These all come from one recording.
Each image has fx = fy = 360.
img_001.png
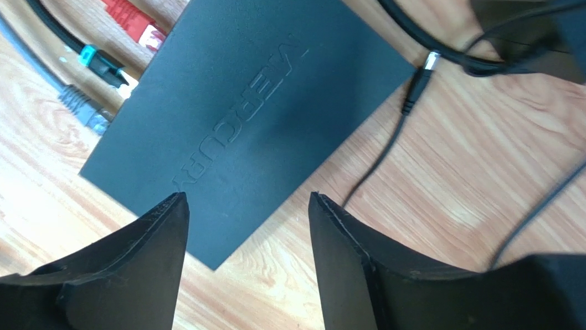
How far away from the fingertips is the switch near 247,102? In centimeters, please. 5.3 cm.
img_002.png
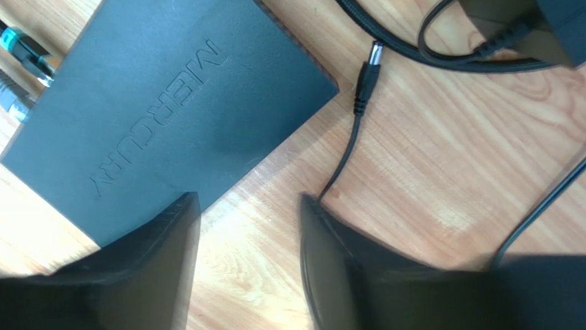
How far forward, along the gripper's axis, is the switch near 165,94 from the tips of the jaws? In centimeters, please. 4.5 cm.
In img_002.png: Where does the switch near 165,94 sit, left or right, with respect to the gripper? Left.
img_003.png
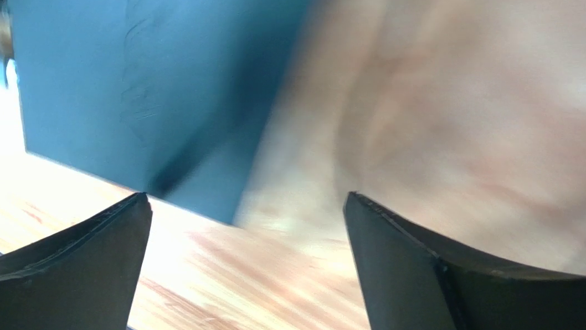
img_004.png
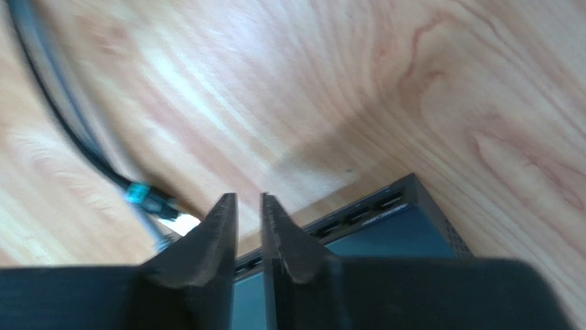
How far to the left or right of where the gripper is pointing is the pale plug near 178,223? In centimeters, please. Left: 4.0 cm.
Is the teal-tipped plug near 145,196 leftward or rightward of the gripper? Left.
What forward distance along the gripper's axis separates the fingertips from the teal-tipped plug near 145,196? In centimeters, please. 2.6 cm.
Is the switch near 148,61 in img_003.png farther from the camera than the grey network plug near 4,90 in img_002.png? No.
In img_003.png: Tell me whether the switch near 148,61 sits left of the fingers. Yes.
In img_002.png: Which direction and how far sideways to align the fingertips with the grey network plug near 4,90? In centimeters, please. Left: 12.9 cm.
